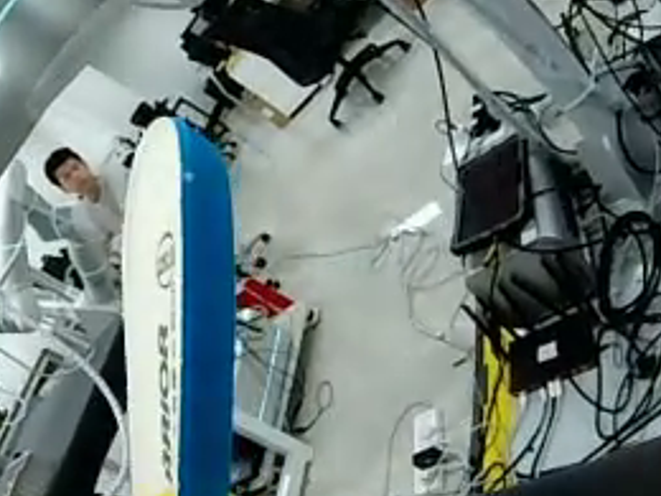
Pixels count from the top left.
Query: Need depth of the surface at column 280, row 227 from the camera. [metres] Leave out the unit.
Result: 3.114
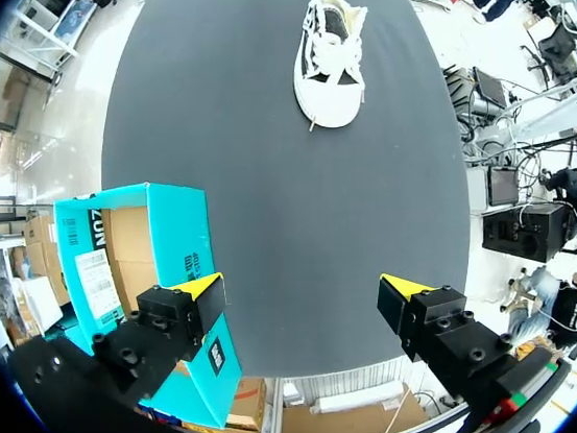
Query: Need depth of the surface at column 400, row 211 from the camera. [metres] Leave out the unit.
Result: 0.309
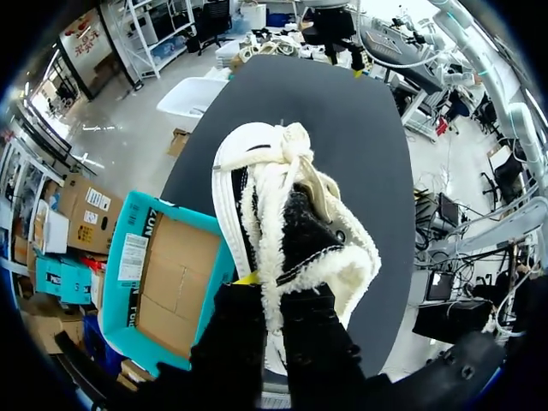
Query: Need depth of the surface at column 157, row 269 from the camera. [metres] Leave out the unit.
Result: 0.355
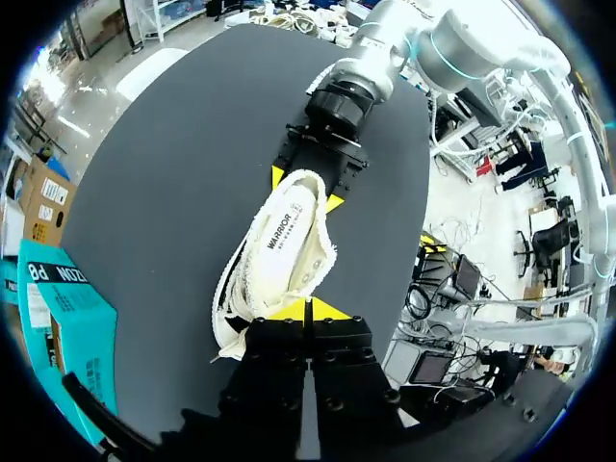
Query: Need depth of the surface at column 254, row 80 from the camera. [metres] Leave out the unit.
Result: 0.338
